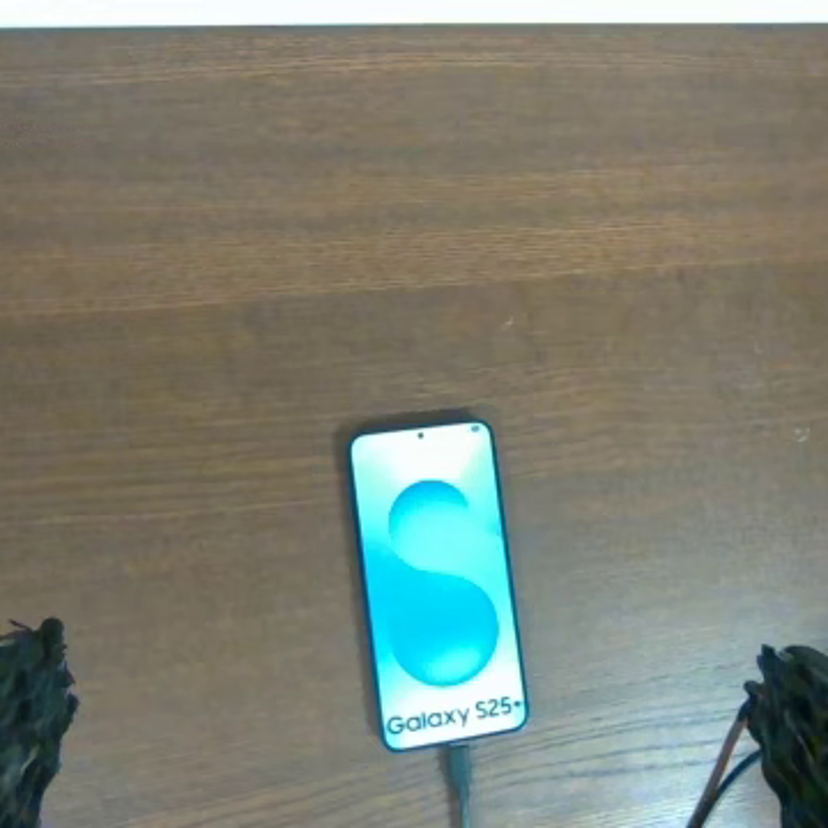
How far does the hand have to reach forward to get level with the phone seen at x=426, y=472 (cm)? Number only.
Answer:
25.6
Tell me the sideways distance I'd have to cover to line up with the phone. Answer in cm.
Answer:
0.1 right
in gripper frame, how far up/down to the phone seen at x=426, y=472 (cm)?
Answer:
12.0 down
